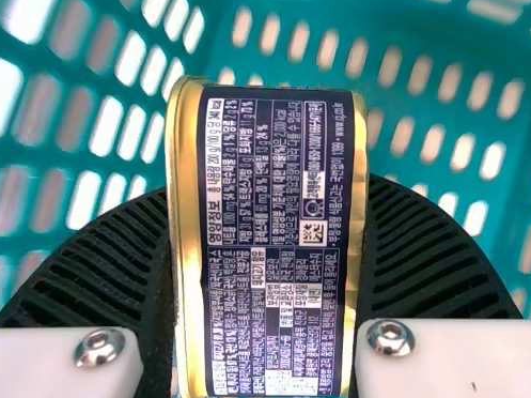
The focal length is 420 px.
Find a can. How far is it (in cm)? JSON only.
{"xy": [270, 169], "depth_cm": 10.0}
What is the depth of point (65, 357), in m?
0.064
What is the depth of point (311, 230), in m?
0.103
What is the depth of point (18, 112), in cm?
14.7
